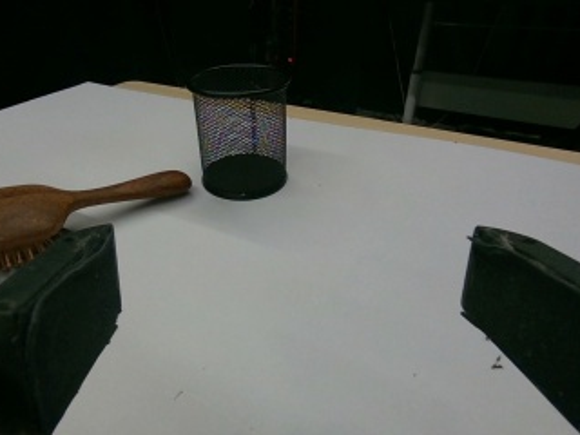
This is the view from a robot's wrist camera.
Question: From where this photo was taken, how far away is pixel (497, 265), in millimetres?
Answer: 84 millimetres

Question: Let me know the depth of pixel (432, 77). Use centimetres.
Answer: 154.9 centimetres

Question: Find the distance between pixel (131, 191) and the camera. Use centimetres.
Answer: 32.1 centimetres

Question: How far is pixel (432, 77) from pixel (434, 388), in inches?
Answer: 61.0 inches

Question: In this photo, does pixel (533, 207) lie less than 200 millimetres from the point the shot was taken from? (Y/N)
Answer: N

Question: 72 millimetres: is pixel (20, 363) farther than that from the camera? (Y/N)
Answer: N

